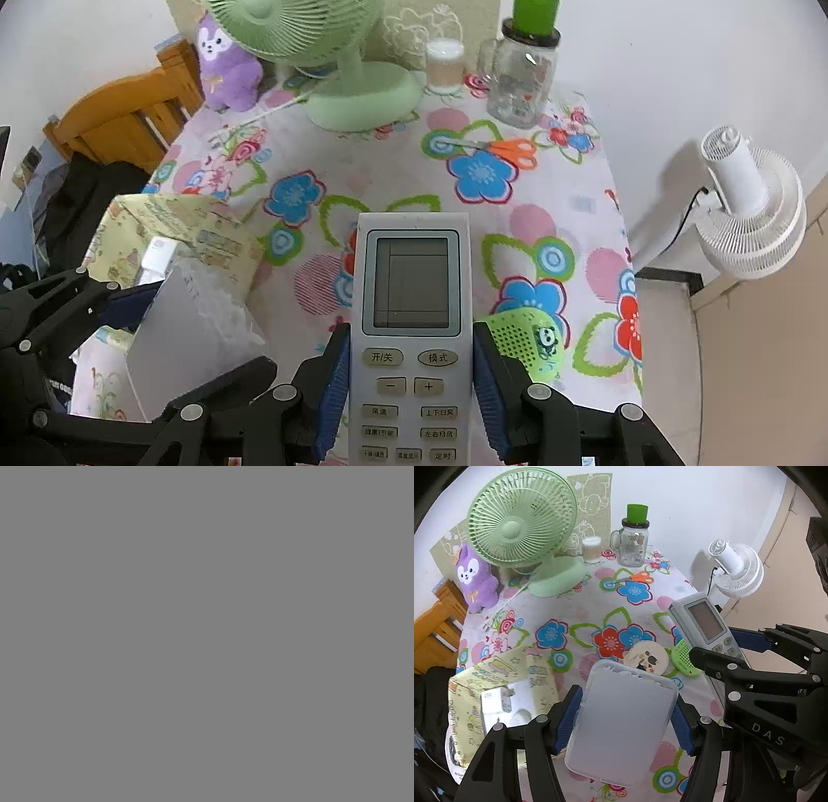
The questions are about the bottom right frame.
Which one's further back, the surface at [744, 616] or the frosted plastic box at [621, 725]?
surface at [744, 616]
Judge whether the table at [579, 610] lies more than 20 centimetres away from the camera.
yes
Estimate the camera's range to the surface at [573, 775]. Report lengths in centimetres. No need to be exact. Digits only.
19
